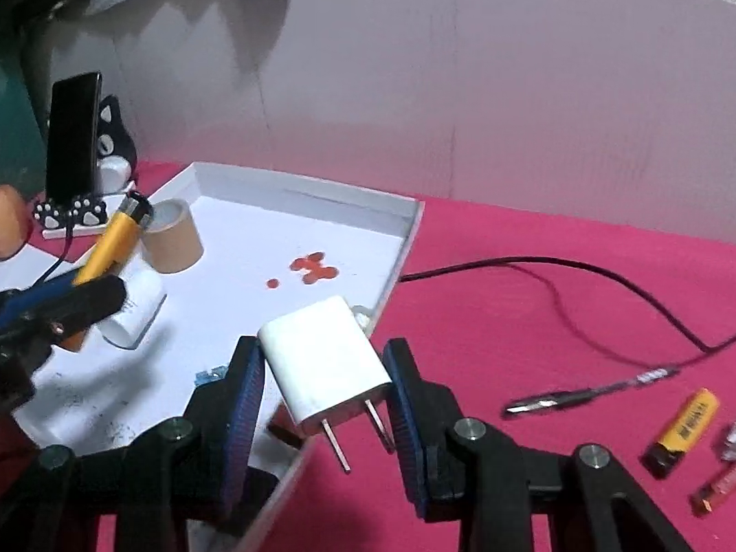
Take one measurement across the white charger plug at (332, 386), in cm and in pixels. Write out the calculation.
Physical size ~ 2.6 cm
Edges: (286, 409), (381, 362)
Size in the image = sqrt((381 - 286)**2 + (409 - 362)**2) = 106 px
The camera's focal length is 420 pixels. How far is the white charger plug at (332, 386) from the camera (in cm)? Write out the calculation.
Depth = focal length * physical size / size in the image = 420 * 2.6 / 106 = 10.3 cm
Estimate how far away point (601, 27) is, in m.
0.262
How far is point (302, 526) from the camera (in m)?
0.199
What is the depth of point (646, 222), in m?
0.342
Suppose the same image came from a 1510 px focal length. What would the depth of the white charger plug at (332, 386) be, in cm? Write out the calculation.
Depth = focal length * physical size / size in the image = 1510 * 2.6 / 106 = 37.0 cm
